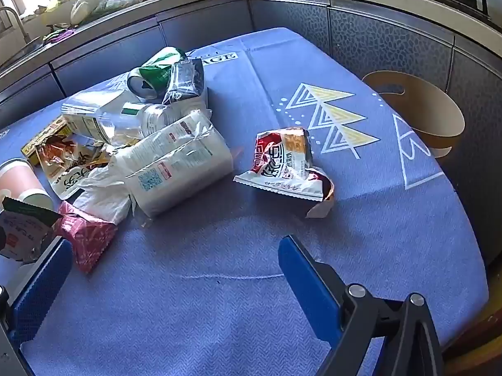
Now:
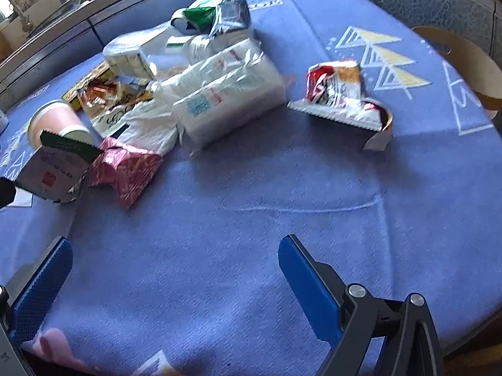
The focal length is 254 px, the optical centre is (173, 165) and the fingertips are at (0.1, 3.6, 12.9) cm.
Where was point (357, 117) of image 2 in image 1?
[300, 188]
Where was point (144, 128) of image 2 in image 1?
[99, 195]
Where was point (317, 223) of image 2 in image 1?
[260, 288]
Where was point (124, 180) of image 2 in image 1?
[82, 247]
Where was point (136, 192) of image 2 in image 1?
[94, 258]
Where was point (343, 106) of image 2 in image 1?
[287, 176]
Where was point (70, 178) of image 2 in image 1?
[31, 240]
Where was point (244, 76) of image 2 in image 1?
[193, 151]
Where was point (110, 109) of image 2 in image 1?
[67, 170]
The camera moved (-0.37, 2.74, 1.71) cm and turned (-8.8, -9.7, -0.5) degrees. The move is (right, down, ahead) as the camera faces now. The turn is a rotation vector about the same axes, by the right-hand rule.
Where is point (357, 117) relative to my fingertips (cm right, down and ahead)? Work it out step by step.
Same point in image 1: (300, 188)
Lens distortion: too large to triangulate
Depth ≈ 14.5 cm
Right of the camera ≈ 13.2 cm
Down from the camera ≈ -3.5 cm
From the fingertips = (right, down, depth) − fingertips = (13.2, -3.5, 14.5) − (0.1, 3.6, 12.9) = (13.1, -7.1, 1.6) cm
Between the fingers? no
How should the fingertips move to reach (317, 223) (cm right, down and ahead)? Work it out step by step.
Same point in image 1: (260, 288)
Lens distortion: too large to triangulate
Depth ≈ 14.1 cm
Right of the camera ≈ 9.2 cm
Down from the camera ≈ 3.7 cm
From the fingertips = (right, down, depth) − fingertips = (9.2, 3.7, 14.1) − (0.1, 3.6, 12.9) = (9.1, 0.1, 1.2) cm
Between the fingers? no
